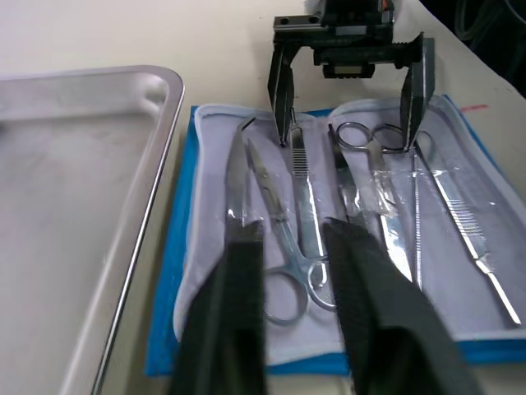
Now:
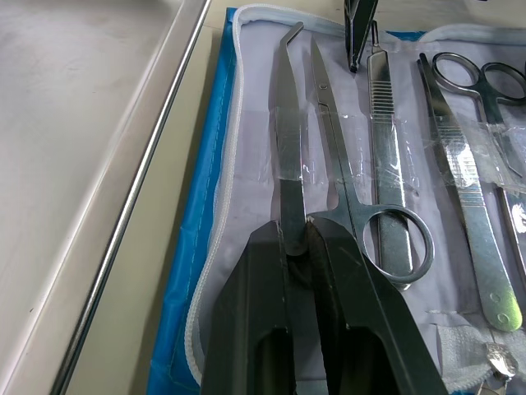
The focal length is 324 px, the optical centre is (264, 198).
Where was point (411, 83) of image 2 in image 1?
[326, 148]
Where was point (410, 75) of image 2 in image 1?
[326, 142]
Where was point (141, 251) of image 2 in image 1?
[145, 291]
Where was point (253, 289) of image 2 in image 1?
on the gripper
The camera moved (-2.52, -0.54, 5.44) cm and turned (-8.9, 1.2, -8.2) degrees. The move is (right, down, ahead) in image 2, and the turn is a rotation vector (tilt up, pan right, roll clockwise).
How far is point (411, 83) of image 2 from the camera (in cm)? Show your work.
Match in image 1: (326, 148)
Lens distortion: small
Corrected for the turn = (326, 148) rotated by (8.9, -1.2, 8.2) degrees = (331, 105)
Parallax in x = 331 - 411 = -80 px
Pixels from centre = 331 - 264 = 67 px
Depth = (focal length * move right - pixels from centre * move ahead) / parallax = (324 * (-2.52) - 67 * 5.44) / (-80) = (-816.48 - 364.48) / (-80) = -1180.96 / (-80) = 14.8 cm
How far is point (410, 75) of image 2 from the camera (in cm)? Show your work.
Match in image 1: (326, 142)
Lens distortion: small
Corrected for the turn = (326, 142) rotated by (8.9, -1.2, 8.2) degrees = (332, 98)
Parallax in x = 332 - 410 = -78 px
Pixels from centre = 332 - 264 = 68 px
Depth = (focal length * move right - pixels from centre * move ahead) / parallax = (324 * (-2.52) - 68 * 5.44) / (-78) = (-816.48 - 369.92) / (-78) = -1186.4 / (-78) = 15.2 cm
